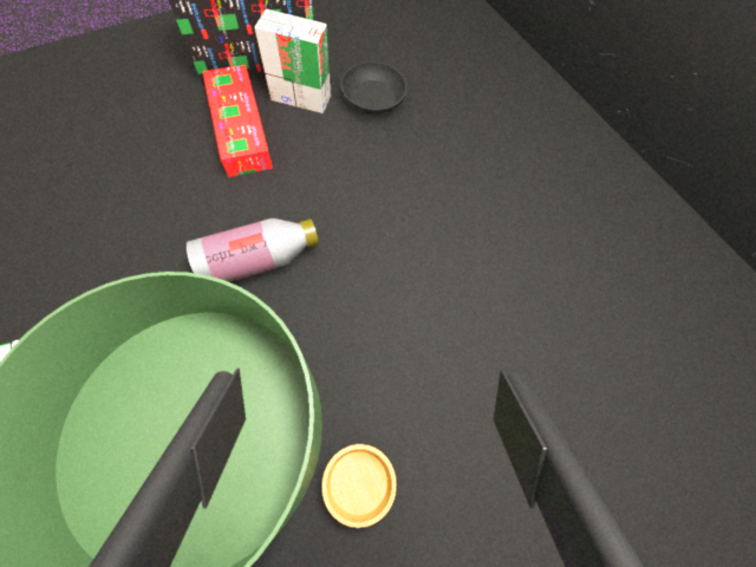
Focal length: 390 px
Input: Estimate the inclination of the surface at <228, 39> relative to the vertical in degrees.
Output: 0
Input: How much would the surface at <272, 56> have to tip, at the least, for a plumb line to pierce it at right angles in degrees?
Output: 90
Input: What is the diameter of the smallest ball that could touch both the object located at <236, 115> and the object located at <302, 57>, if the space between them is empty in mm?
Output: 23
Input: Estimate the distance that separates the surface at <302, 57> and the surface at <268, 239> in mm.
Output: 242
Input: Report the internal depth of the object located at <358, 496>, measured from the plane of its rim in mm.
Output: 23
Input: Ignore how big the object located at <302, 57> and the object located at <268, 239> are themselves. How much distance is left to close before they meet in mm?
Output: 194
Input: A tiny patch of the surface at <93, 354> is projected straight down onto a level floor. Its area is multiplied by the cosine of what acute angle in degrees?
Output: 90
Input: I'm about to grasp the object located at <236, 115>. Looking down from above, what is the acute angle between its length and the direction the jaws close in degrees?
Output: 72
